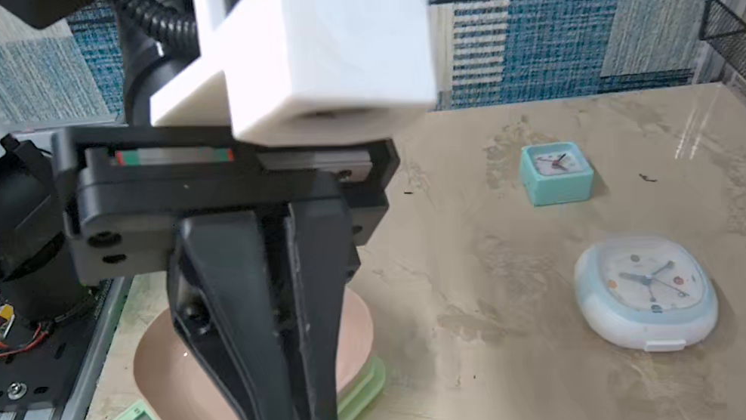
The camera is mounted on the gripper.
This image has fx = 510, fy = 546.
Input: how wide the teal clock at 556,172 is? (Unit: inches) Round it. Format: JSON
Output: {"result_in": 3}
